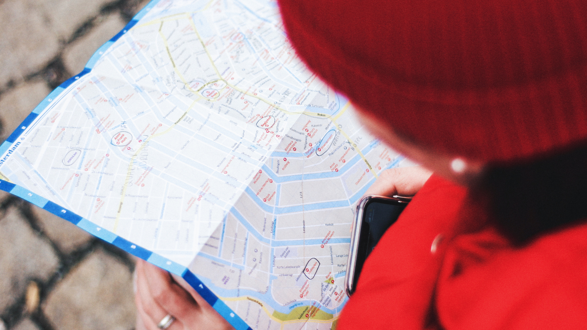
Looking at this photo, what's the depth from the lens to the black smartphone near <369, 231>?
316 millimetres
